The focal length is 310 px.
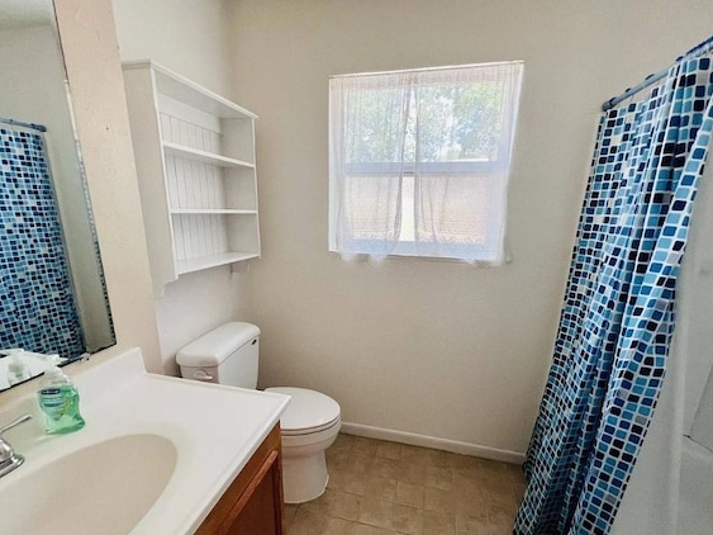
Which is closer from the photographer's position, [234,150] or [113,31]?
[113,31]

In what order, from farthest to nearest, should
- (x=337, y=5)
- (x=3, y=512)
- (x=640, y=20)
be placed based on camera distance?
1. (x=337, y=5)
2. (x=640, y=20)
3. (x=3, y=512)

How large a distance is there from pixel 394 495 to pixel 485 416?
0.66 meters

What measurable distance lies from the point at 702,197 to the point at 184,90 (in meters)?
1.75

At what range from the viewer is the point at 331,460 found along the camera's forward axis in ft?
5.91

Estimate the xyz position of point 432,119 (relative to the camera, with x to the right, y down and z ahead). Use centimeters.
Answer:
(37, -71, 150)

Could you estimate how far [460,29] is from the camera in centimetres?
144

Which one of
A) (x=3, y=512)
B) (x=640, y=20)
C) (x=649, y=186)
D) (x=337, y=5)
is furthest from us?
(x=337, y=5)

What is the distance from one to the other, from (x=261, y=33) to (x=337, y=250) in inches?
47.8

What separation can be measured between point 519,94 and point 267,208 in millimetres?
1399

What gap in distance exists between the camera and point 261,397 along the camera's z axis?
3.05ft

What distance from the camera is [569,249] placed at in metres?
1.51

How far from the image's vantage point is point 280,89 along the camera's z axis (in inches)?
66.3

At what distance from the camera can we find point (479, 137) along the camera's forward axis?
1466mm

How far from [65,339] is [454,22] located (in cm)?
192

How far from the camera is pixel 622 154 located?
1.18 meters

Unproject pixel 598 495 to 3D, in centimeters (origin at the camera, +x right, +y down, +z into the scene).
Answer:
(81, 76, 104)

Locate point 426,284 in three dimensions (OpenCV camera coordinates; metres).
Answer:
(0.38, 0.09, 1.71)

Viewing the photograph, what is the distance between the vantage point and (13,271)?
753 millimetres

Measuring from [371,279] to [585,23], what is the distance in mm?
1496

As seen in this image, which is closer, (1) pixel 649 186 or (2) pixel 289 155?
(1) pixel 649 186

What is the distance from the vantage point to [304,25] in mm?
1595
